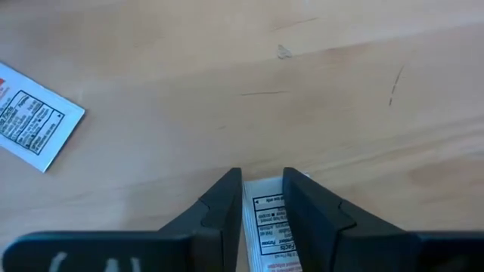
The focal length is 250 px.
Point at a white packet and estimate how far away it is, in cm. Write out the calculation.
Location: (39, 116)
Edge pixels: (7, 149), (43, 86)
Apparent size = sqrt((43 - 7)**2 + (149 - 86)**2) = 73 px
Real size ~ 3.0 cm
Distance = focal length * real size / apparent size = 250 * 3.0 / 73 = 10.3 cm
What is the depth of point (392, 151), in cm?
10.3
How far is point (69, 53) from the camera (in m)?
0.108
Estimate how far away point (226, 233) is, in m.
0.062
